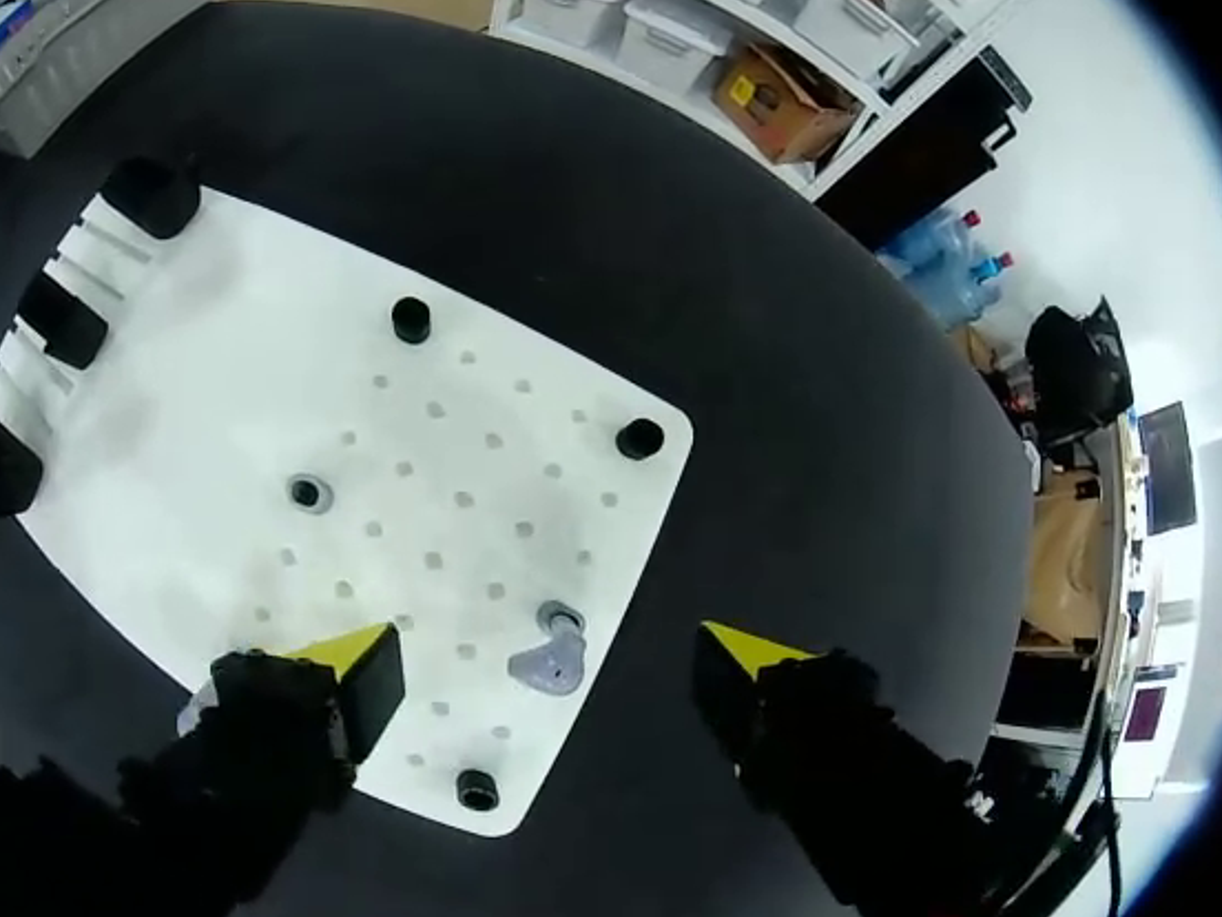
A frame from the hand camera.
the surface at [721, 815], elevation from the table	0 cm
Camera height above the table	14 cm
